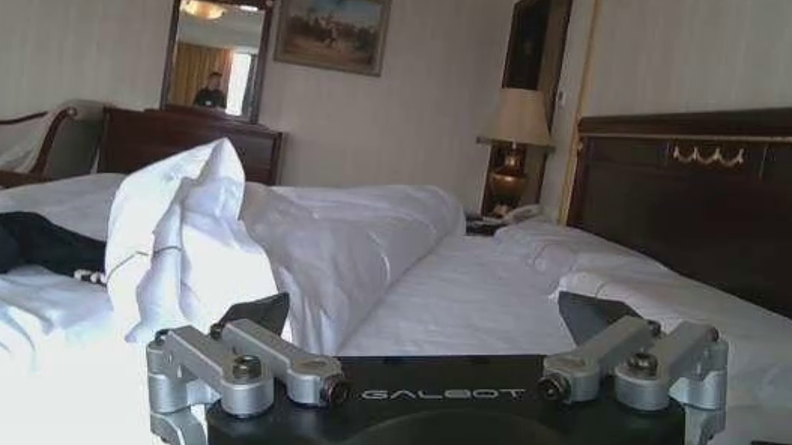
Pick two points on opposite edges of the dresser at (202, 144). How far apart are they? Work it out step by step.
Real size ≈ 116.6 cm
Edge pixels: (103, 137), (281, 150)
Apparent size = √((281 − 103)² + (150 − 137)²) = 178 px
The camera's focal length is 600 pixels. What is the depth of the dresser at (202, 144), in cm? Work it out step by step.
Distance = focal length × real size / apparent size = 600 × 116.6 / 178 = 393.0 cm
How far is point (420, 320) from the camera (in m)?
1.301
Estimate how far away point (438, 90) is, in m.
4.564
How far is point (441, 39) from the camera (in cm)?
454.2
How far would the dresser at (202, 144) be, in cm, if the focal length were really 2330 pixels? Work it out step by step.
Distance = focal length × real size / apparent size = 2330 × 116.6 / 178 = 1526.3 cm
